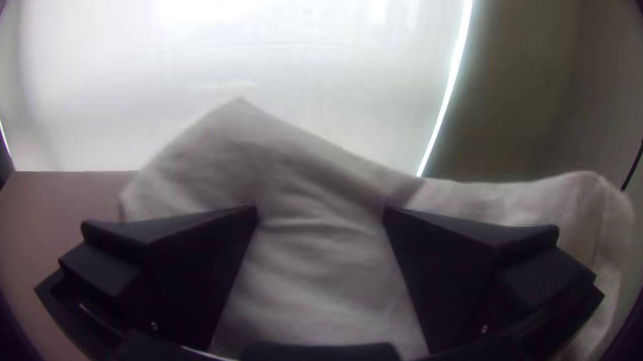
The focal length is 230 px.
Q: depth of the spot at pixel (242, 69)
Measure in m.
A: 0.416 metres.
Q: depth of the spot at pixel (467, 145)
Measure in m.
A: 0.696 metres.
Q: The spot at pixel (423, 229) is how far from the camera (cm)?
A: 7.6 centimetres.
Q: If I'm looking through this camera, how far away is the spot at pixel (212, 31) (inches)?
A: 13.8 inches.
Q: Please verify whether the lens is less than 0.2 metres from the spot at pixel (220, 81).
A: Nope.
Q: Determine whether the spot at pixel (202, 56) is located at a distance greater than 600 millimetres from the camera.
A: Nope.
